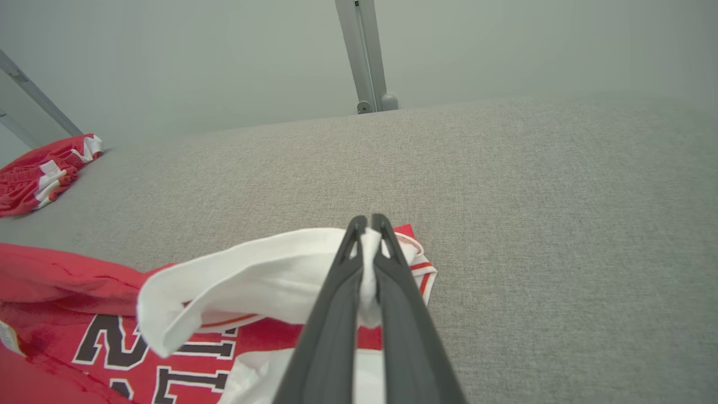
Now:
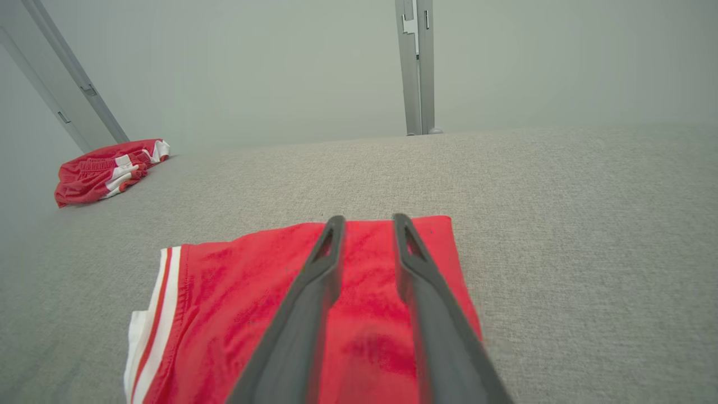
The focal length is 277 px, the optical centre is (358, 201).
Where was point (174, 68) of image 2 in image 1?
[100, 46]
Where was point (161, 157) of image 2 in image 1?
[94, 154]
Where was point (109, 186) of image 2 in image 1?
[38, 197]
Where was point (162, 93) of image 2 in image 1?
[94, 74]
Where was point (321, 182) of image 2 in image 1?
[234, 185]
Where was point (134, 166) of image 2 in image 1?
[62, 171]
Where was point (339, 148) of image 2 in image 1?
[263, 139]
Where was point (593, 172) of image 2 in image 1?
[497, 165]
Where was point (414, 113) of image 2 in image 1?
[363, 78]
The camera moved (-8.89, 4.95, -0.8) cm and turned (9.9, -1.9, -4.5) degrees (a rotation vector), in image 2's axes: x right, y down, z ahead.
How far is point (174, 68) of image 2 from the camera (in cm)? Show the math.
Same point in image 1: (100, 46)
Lens distortion: too large to triangulate
Depth ~ 75.5 cm
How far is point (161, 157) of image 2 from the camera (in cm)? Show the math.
Same point in image 1: (94, 154)
Lens distortion: too large to triangulate
Depth ~ 54.0 cm
